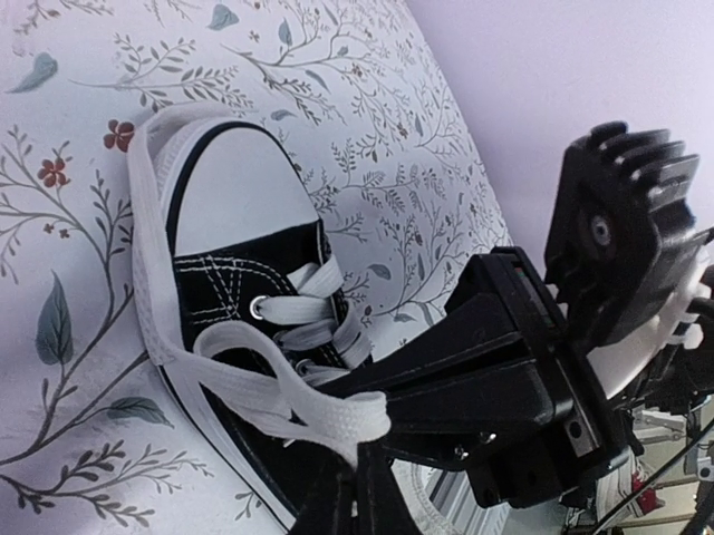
Give the depth of pixel <88, 436> relative to the camera. Report lengths in centimetres.
approximately 10.1 cm

Please estimate how far pixel <483, 443> lies from the small black sneaker near <240, 284>. Report lengths in centimetres.
approximately 10.1 cm

From this vantage point, how far off is the small black sneaker near <240, 284> in centimetres?
approximately 12.7 cm

What's the straight distance from pixel <275, 469> over to pixel <519, 504> in centimetres?
approximately 9.7 cm

